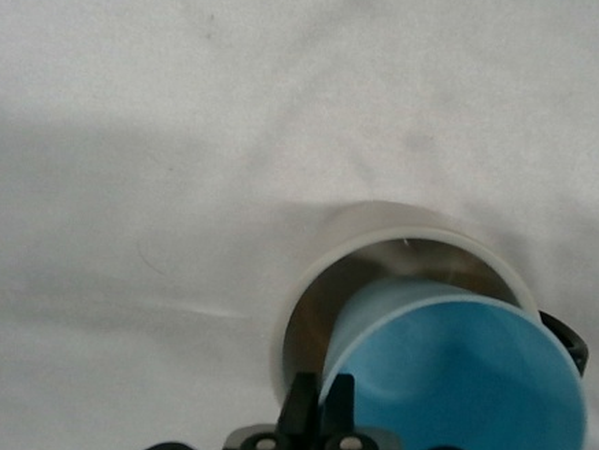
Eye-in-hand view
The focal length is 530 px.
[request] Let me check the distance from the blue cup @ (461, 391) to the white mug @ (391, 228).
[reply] 3.0 in
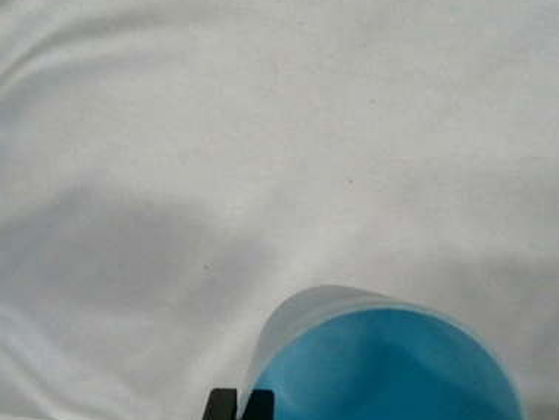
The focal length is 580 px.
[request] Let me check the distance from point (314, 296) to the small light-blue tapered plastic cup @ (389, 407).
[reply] 3.4 in
